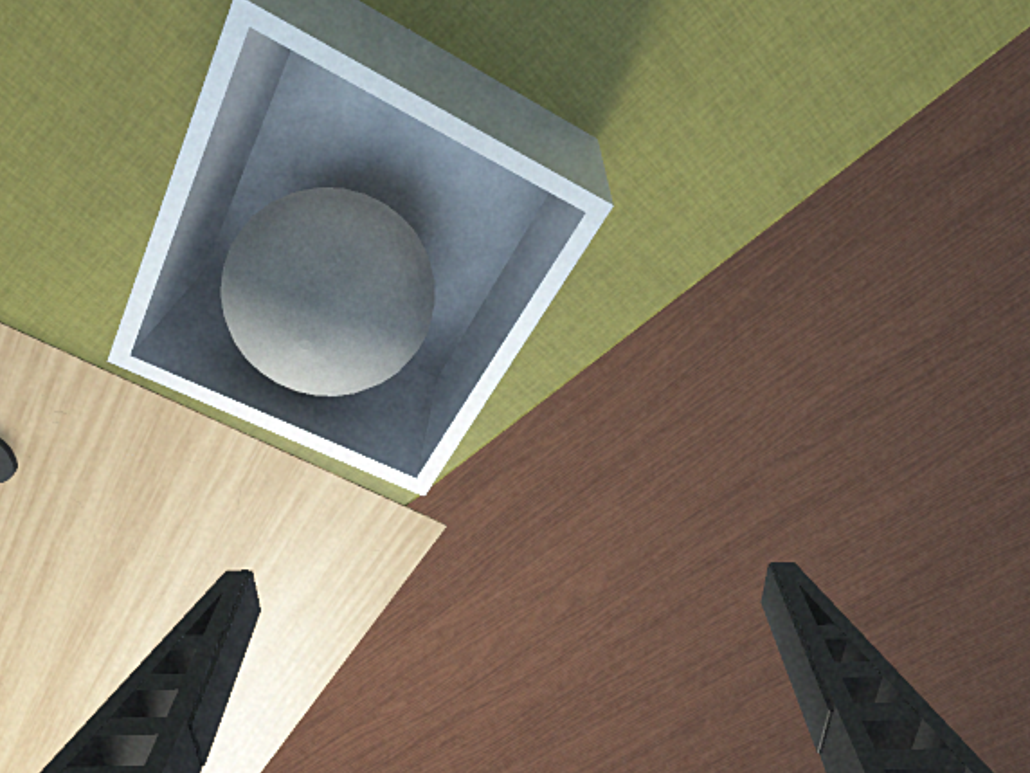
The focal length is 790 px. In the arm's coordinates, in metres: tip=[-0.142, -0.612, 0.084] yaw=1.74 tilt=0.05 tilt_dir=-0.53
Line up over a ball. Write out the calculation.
Ball: at (328, 291)
Where the gripper would land: (526, 209)
Gap right in the image ≈ -0.058 m
Gap up in the image ≈ -0.001 m
Image right, in the arm's axes = (cos(yaw), sin(yaw)) = (cos(1.74), sin(1.74)) = (-0.168, 0.986)
Image up, in the arm's axes = (-sin(yaw), cos(yaw)) = (-0.986, -0.168)
Move = gap right × image right + gap up × image up = -0.058 × (-0.168, 0.986) + (-0.001) × (-0.986, -0.168) = (0.011, -0.057) m
New position = tip + move = (-0.142, -0.612) + (0.011, -0.057) = (-0.131, -0.669) m
Length of the move = √(0.011² + (-0.057)²) = 0.058 m
Lined up to begin with (within 0.02 m)? 0.058 ≥ 0.02, so no
